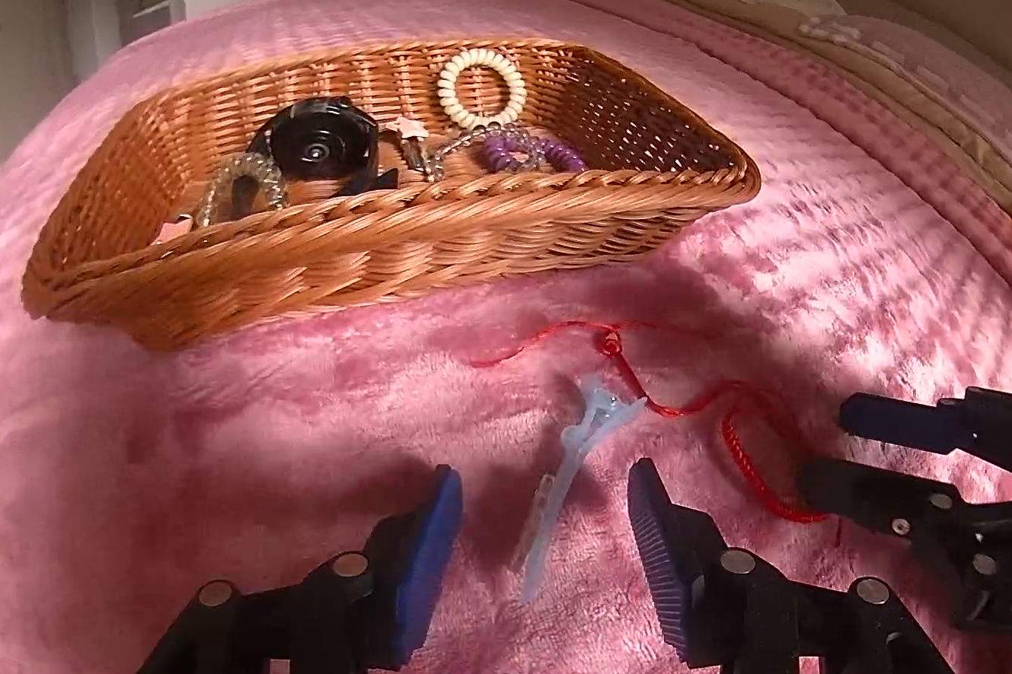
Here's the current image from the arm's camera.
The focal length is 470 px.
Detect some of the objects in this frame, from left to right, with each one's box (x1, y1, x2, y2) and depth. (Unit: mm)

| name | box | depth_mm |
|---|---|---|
| brown wicker basket | [22, 40, 760, 349] | 215 |
| white spiral hair tie | [193, 151, 288, 228] | 136 |
| white spiral hair tie | [438, 49, 527, 130] | 240 |
| purple spiral hair tie | [483, 129, 586, 172] | 219 |

